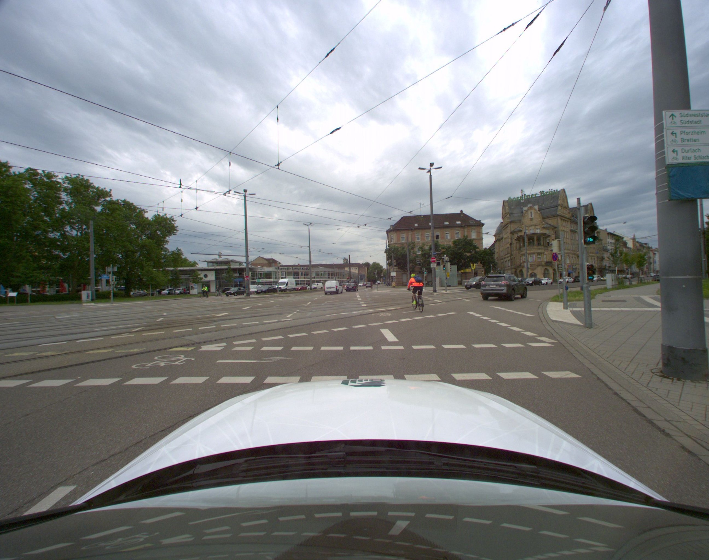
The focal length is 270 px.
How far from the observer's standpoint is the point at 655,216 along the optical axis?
159 inches

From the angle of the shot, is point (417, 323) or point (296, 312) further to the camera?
point (296, 312)

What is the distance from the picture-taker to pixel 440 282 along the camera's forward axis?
5141 cm

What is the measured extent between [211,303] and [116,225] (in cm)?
3450

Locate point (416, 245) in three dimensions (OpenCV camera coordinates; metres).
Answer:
(15.47, -8.90, 71.74)

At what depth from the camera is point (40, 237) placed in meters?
38.1

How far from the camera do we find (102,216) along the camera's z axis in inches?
1947

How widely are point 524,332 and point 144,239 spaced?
61.9 m

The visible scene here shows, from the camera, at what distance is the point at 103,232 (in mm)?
49248

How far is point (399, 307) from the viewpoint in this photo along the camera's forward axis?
13.8 metres

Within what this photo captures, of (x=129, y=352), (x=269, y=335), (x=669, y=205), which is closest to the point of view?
(x=669, y=205)

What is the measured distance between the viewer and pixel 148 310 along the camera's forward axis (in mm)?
18056

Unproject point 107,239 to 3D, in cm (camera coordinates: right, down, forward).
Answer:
(-4007, -619, 4225)

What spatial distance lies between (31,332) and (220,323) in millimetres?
6268

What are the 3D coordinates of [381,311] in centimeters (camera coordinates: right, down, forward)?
(102, 150, 1242)

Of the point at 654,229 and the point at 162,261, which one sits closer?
the point at 654,229

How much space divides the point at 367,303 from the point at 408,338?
10559 mm

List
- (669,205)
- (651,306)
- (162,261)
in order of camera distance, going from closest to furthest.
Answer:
(669,205), (651,306), (162,261)

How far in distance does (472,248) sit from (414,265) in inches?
593

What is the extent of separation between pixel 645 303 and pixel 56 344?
69.6ft

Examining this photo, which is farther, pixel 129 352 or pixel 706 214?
pixel 706 214

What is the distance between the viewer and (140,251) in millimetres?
48082

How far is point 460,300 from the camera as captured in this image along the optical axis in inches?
689
